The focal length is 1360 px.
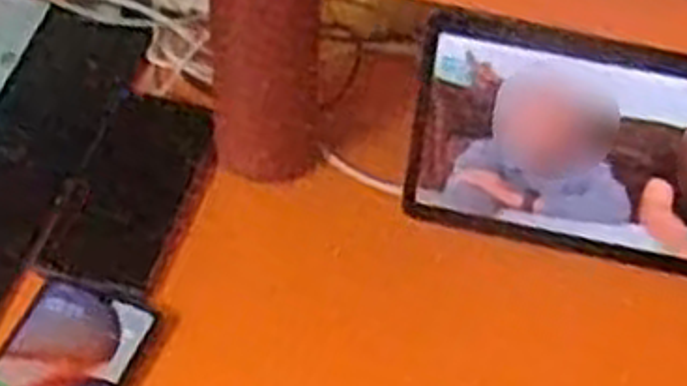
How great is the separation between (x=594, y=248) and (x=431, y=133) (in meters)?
0.141

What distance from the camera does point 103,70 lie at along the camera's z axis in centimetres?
93.4

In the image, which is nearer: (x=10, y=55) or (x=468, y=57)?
(x=468, y=57)

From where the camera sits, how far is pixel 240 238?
0.831 m

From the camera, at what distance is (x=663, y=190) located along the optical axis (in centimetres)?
80.7

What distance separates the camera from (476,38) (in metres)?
0.769

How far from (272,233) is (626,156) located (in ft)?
0.708

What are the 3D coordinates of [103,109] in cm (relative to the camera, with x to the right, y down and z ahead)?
(-16.3, -5.7, 92.3)

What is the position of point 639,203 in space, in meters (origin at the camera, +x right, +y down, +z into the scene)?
(0.173, 0.006, 0.811)

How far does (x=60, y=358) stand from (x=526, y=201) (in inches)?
11.50

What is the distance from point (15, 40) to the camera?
0.936m

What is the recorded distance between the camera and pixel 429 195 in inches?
33.28

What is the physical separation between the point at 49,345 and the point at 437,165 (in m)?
0.254

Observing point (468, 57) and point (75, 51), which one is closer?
point (468, 57)

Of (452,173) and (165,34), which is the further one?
(165,34)

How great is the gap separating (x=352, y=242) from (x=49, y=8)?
0.944 feet

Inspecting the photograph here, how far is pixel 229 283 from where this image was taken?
2.678 ft

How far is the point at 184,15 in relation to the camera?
0.956m

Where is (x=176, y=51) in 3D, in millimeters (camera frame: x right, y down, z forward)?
(-114, -96, 928)

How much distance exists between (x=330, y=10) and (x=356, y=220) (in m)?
0.181

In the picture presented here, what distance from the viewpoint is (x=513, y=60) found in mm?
767
